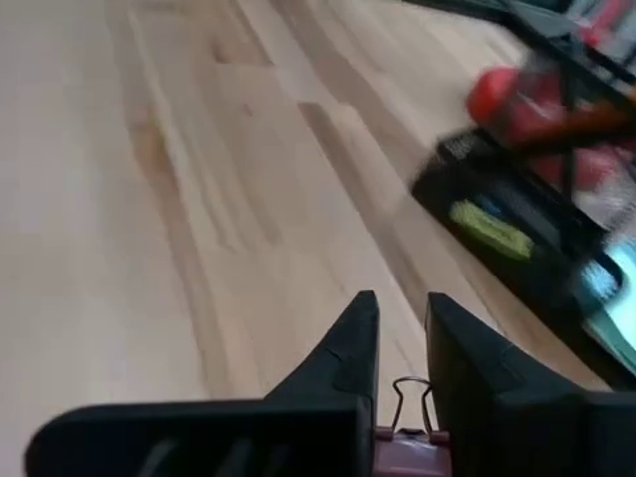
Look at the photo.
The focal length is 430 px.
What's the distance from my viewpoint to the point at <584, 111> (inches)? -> roughly 8.9 inches
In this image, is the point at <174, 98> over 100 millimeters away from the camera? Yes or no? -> yes
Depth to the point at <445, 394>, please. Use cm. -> roughly 8.2 centimeters
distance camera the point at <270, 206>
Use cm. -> roughly 21.7 centimeters
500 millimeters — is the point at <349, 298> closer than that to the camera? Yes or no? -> yes
